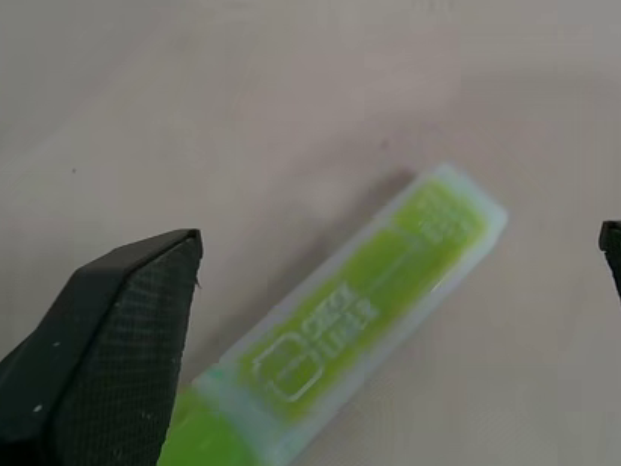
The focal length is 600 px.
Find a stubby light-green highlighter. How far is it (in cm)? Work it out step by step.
Pixel: (348, 329)
Edge pixels: (256, 325), (342, 406)
Size in the image = sqrt((342 - 256)^2 + (406 - 325)^2) = 118 px
Physical size: about 2.7 cm
Depth = focal length * physical size / size in the image = 600 * 2.7 / 118 = 13.7 cm
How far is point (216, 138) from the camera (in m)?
0.17
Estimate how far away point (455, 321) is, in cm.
14.5
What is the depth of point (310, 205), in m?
0.16
